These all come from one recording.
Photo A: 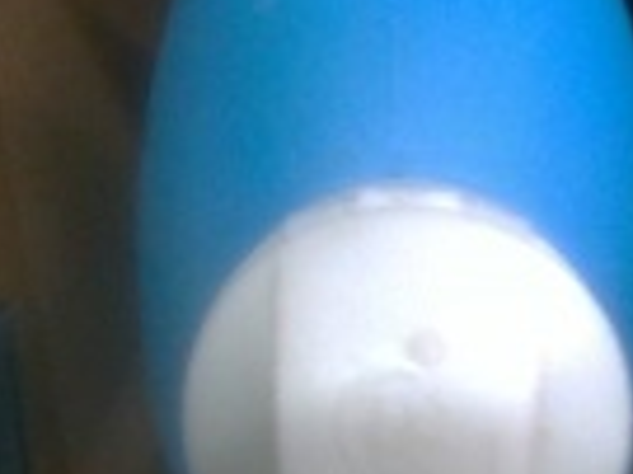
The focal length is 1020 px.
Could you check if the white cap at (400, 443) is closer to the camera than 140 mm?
yes
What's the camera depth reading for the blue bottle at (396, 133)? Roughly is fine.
about 75 mm
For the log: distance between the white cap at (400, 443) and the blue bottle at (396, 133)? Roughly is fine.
about 22 mm
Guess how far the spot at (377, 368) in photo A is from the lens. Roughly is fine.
about 68 mm
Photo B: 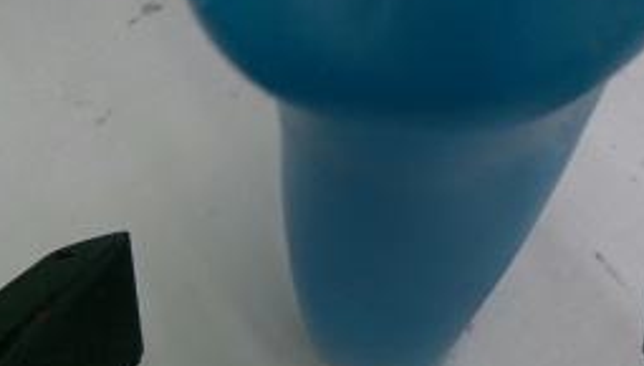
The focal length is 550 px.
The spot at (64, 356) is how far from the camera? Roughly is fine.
about 72 mm
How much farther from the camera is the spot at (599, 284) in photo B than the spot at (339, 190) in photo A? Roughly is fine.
99 mm
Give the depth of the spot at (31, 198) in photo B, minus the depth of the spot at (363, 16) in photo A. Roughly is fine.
129 mm
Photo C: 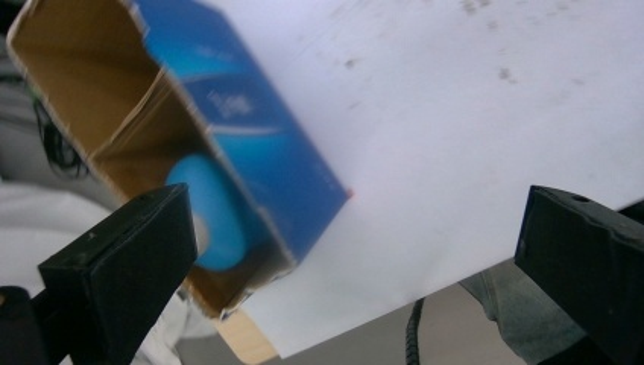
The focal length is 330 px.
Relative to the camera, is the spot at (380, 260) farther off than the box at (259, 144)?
yes
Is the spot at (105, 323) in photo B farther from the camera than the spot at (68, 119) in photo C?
no
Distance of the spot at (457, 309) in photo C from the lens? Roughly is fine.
about 1079 mm
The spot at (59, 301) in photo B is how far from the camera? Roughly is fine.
about 73 mm
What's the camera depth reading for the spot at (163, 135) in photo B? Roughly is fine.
about 217 mm
